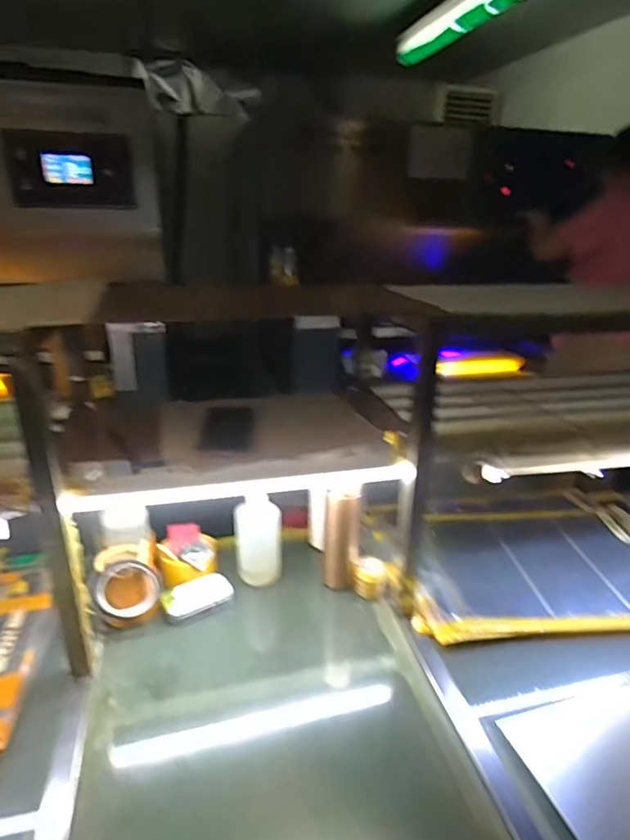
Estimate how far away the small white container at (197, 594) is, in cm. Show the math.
Endpoints: (162, 611), (230, 583)
Actual span ≈ 12.3 cm
Apparent span = √((230 - 162)² + (611 - 583)²) = 74 px
Focal length ≈ 530 px
Distance = focal length · actual span / apparent span = 530 · 12.3 / 74 = 88.1 cm
